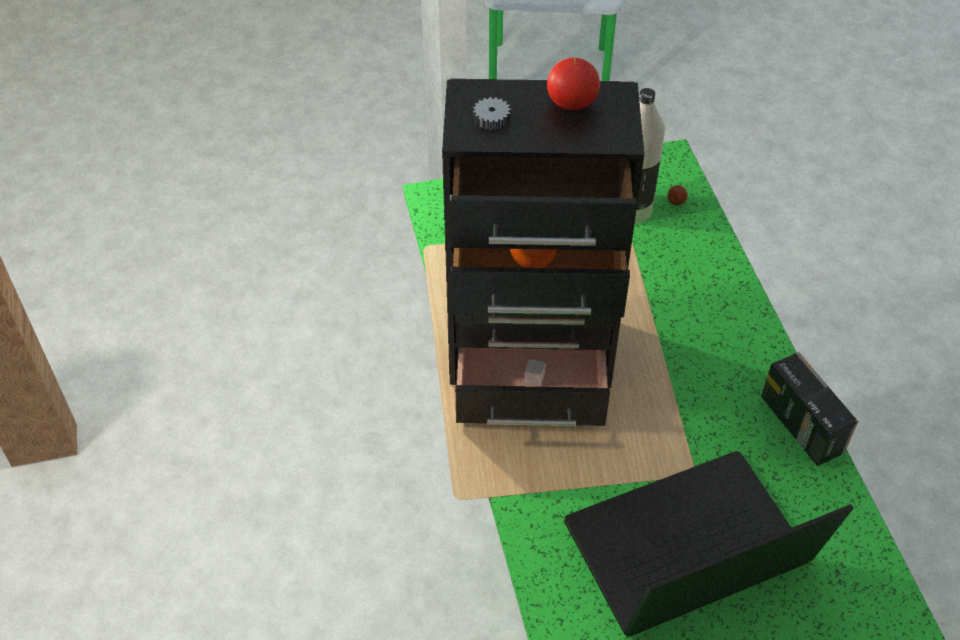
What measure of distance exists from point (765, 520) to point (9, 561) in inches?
77.69

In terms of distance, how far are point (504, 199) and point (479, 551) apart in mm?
1521

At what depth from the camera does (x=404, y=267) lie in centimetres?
366.3

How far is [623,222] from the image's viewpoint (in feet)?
5.723

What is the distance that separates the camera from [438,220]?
248.9 cm

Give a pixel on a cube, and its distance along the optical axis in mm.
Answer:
(534,372), 2175 mm

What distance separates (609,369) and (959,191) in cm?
222.8

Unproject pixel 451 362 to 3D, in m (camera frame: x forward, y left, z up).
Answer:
(2.161, 0.052, -0.077)

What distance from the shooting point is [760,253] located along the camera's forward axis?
145.71 inches

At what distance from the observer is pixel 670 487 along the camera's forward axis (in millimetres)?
2057

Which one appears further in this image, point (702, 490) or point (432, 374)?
point (432, 374)

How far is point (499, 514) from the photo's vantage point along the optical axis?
6.682 ft

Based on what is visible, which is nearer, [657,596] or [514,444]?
[657,596]

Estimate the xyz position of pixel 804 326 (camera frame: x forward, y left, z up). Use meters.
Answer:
(3.512, -0.960, -0.019)

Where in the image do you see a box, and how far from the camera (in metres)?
[808,408], 2.056 metres

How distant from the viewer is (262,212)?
3816mm

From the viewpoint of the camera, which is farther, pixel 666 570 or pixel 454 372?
pixel 454 372

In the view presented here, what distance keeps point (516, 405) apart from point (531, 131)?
20.86 inches

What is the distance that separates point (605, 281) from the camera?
179.2 cm
